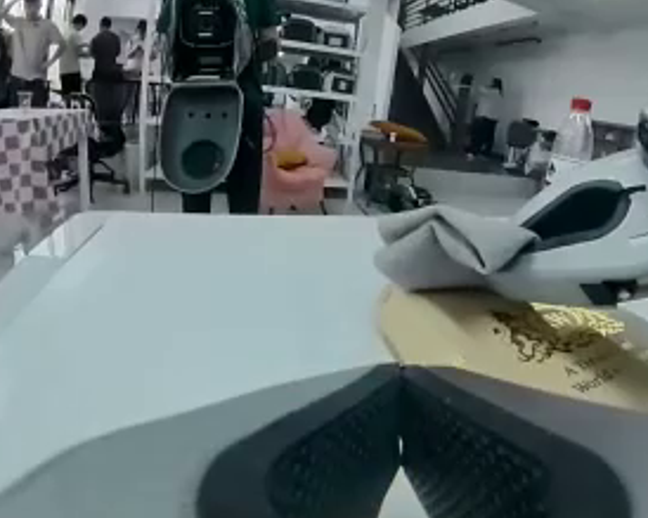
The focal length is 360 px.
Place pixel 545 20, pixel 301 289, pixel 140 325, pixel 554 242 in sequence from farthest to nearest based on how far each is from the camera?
pixel 545 20, pixel 301 289, pixel 140 325, pixel 554 242

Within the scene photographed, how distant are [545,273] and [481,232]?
0.039m

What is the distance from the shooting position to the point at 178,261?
0.373 metres

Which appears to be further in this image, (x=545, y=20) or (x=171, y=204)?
(x=545, y=20)

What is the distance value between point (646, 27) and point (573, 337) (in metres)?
5.639

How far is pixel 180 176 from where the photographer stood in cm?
136.1

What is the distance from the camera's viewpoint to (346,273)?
1.264 feet

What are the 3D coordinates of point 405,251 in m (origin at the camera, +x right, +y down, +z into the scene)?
(0.048, -0.004, 0.210)

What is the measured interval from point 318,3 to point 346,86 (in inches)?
33.92

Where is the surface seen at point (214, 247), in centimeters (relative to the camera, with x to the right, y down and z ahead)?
(-12.6, -1.2, 41.3)

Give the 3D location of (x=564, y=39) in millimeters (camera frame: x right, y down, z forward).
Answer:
(3439, -3168, 3790)

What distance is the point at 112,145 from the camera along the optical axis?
302.2cm

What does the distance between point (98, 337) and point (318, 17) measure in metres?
3.864

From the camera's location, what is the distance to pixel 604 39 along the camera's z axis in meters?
3.332

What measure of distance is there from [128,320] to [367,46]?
384.3 centimetres

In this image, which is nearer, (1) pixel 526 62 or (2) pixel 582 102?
(2) pixel 582 102

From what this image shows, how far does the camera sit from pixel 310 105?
11.296 feet

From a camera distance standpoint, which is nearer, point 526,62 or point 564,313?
point 564,313

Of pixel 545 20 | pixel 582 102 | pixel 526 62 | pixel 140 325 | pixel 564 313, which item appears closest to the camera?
pixel 564 313

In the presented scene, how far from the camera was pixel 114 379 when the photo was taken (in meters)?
0.220

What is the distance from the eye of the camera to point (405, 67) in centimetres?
525.4

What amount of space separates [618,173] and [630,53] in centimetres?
551.5

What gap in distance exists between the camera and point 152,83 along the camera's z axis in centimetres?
304.1
